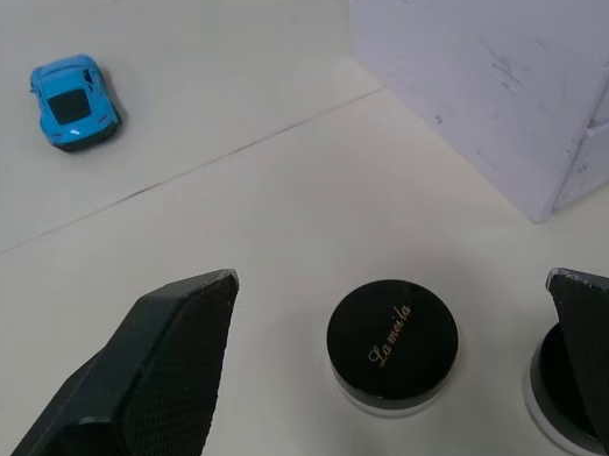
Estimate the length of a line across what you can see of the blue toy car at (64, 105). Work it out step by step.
Actual size ≈ 4.1 cm
Edges: (41, 114), (105, 91)
Apparent size = √((105 - 41)² + (114 - 91)²) = 68 px
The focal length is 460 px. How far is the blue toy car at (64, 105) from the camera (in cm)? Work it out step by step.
Distance = focal length · actual size / apparent size = 460 · 4.1 / 68 = 27.7 cm
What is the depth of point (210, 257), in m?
0.23
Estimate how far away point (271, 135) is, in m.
0.29
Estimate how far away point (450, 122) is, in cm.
26.6
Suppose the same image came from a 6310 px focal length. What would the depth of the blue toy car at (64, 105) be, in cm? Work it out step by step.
Distance = focal length · actual size / apparent size = 6310 · 4.1 / 68 = 380.5 cm
